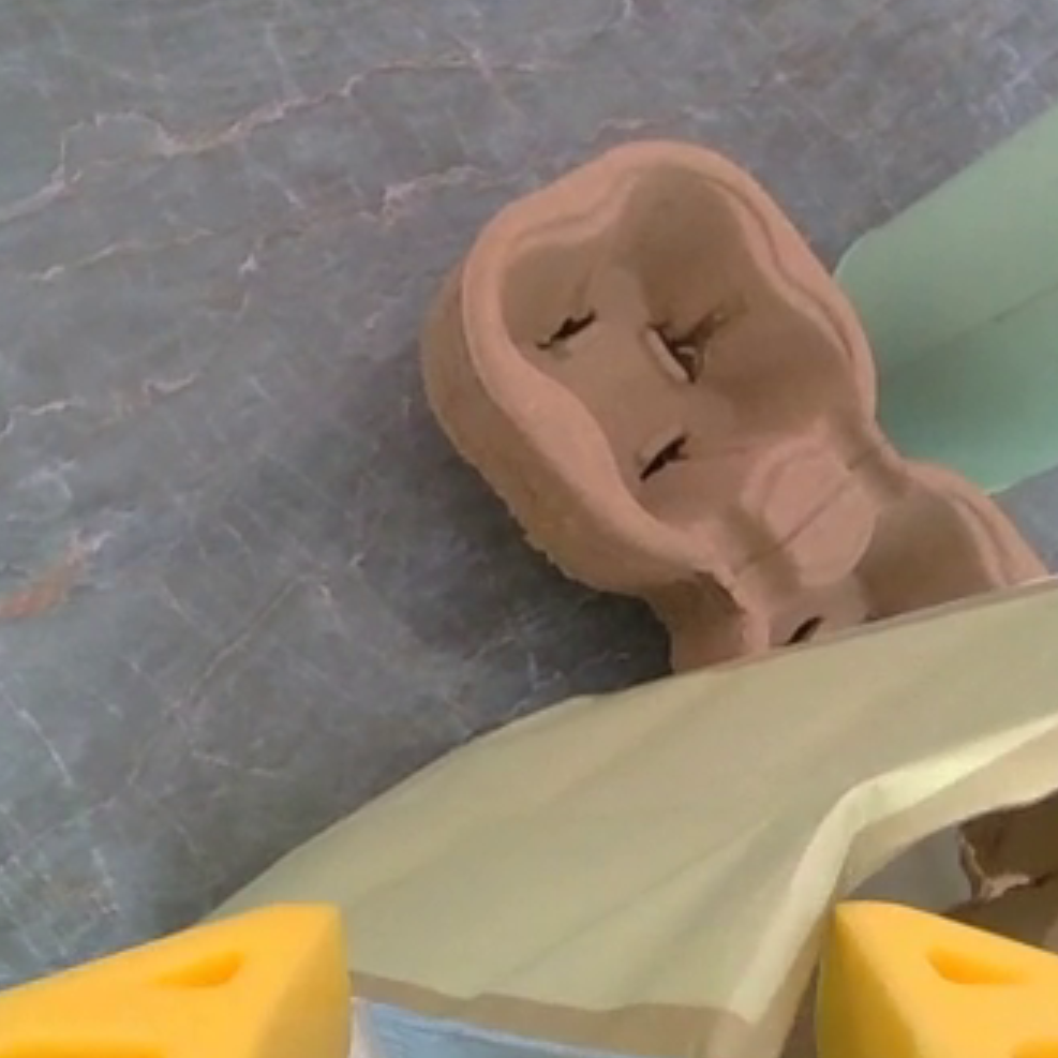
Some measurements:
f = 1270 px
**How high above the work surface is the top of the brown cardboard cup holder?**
8.2 centimeters

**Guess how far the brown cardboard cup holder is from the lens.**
36.6 centimeters

